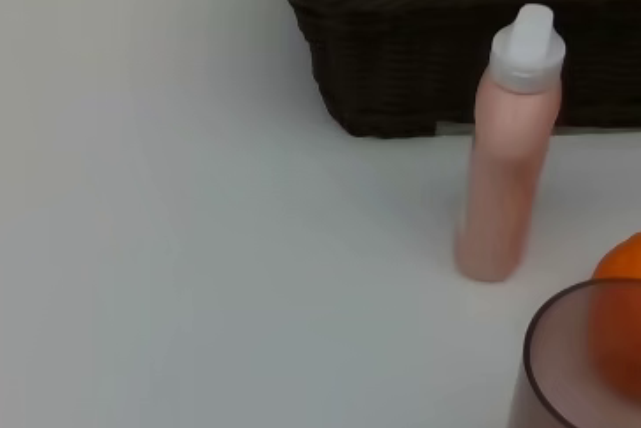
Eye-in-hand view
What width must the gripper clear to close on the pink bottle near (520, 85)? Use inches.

1.1 inches wide.

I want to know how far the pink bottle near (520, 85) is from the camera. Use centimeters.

Estimated at 41.1 centimeters.

